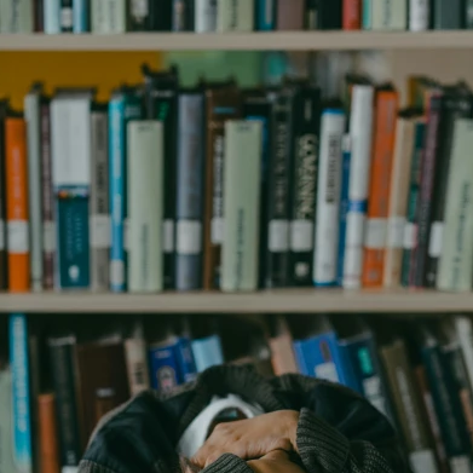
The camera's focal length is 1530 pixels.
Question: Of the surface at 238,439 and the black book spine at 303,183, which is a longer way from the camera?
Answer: black book spine at 303,183

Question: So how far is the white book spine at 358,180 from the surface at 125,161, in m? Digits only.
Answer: 0.28

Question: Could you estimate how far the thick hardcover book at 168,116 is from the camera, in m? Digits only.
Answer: 1.78

